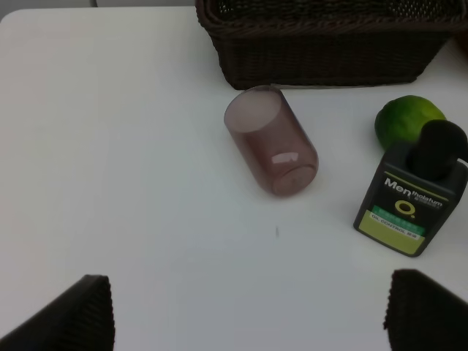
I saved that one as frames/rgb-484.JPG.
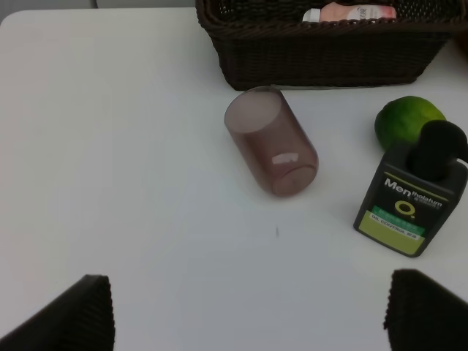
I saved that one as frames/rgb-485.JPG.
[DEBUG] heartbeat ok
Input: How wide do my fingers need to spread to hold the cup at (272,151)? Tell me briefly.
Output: 6.1 cm wide.
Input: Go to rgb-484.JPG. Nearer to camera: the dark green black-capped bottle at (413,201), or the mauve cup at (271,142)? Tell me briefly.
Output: The dark green black-capped bottle is the nearer one.
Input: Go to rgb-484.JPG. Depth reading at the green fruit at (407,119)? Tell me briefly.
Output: The depth is 44.0 cm.
